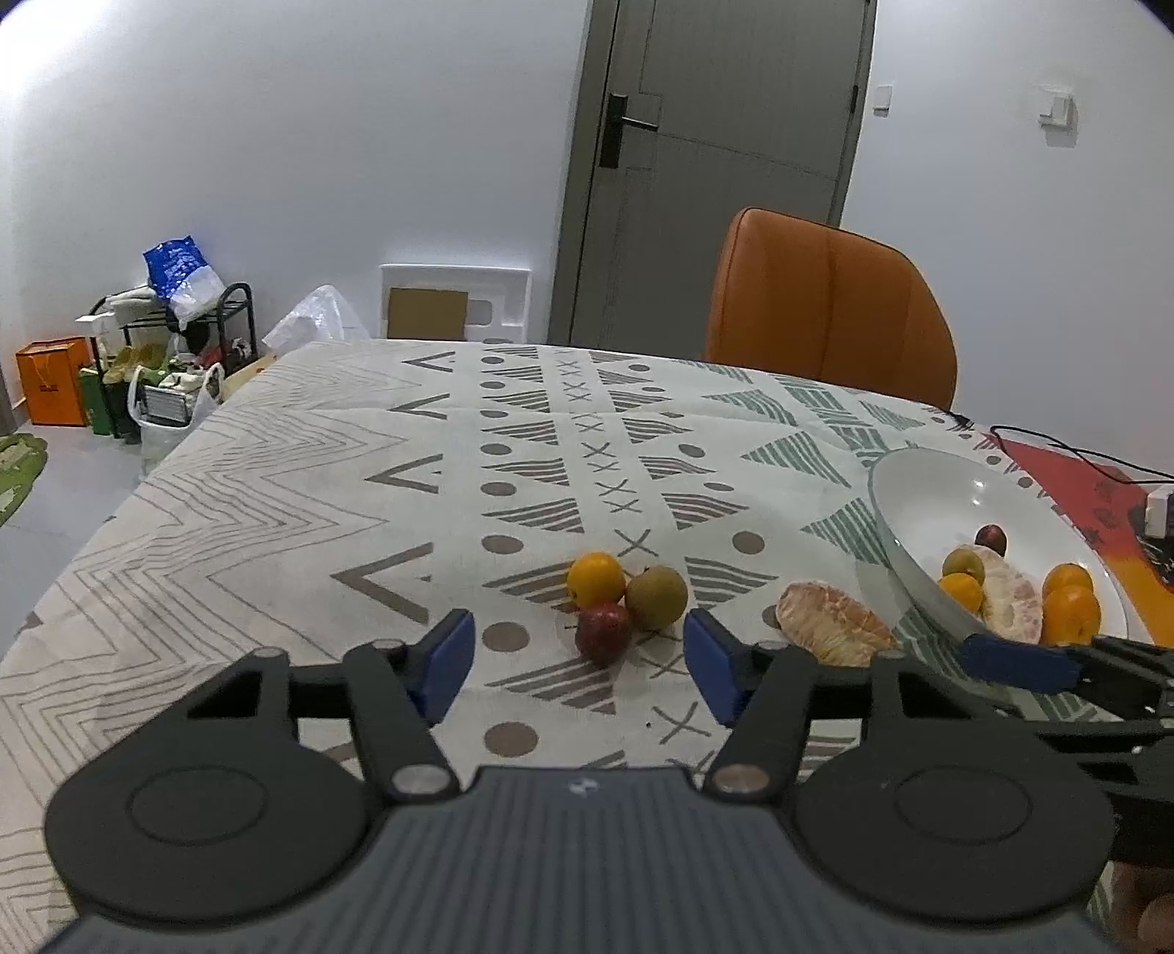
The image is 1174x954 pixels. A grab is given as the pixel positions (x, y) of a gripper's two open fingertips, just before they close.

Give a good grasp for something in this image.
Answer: [[542, 671], [685, 572]]

